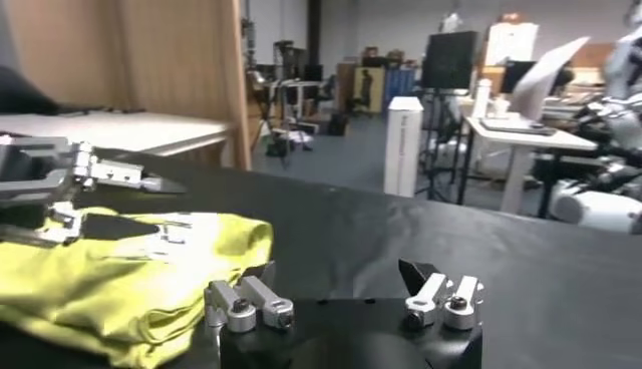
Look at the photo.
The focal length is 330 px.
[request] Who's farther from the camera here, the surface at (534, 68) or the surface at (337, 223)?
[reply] The surface at (534, 68).
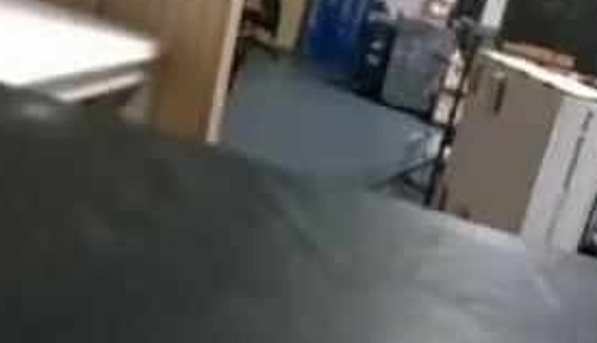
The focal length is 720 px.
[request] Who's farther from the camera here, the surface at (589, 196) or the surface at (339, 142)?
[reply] The surface at (339, 142).
